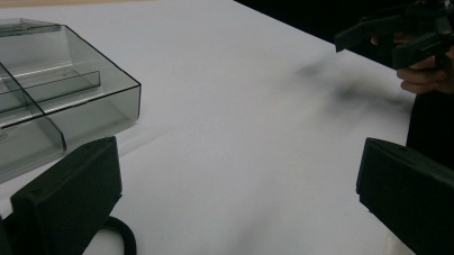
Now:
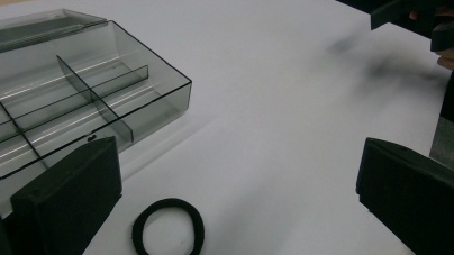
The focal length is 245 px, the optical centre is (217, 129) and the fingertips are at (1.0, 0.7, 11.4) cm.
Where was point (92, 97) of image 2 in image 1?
[26, 99]
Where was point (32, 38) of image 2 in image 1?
out of view
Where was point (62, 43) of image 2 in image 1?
[2, 44]
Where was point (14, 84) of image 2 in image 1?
out of view
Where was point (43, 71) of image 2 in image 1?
out of view
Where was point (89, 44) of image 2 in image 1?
[38, 50]
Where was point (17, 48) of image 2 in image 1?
out of view
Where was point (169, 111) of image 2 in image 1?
[118, 121]
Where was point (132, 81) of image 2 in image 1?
[80, 88]
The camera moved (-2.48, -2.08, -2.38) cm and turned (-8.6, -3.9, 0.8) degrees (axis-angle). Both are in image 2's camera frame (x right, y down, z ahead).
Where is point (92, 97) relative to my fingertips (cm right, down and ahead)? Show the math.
Match in image 1: (26, 99)
Lens distortion: small
Corrected for the turn = (26, 99) rotated by (8.6, 3.9, -0.8) degrees = (46, 66)
Disparity in x = 46 − 92 = -46 px
Pixels from centre = 46 − 217 = -171 px
Depth = (focal length × move right − pixels from centre × move ahead) ÷ disparity = (245 × (-2.48) − (-171) × (-2.38)) ÷ (-46) = (-607.6 − 406.98) ÷ (-46) = -1014.58 ÷ (-46) = 22.1 cm
Right of the camera = (x − centre x) × depth ÷ focal length = (92 − 217) × 22.1 ÷ 245 = -11.3 cm
Down from the camera = (y − centre y) × depth ÷ focal length = (97 − 129) × 22.1 ÷ 245 = -2.9 cm
Offset = (right, down, depth) − fingertips = (-11.3, -2.9, 22.1) − (1.0, 0.7, 11.4) = (-12.3, -3.6, 10.7) cm
Would the fingertips close on that exact spot? no
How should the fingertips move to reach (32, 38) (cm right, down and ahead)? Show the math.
Match in image 1: out of view, so can't triangulate
Depth ≈ 21.1 cm
Right of the camera ≈ -16.1 cm
Down from the camera ≈ -7.9 cm
Offset = (right, down, depth) − fingertips = (-16.1, -7.9, 21.1) − (1.0, 0.7, 11.4) = (-17.1, -8.6, 9.7) cm
Would the fingertips close on that exact spot? no
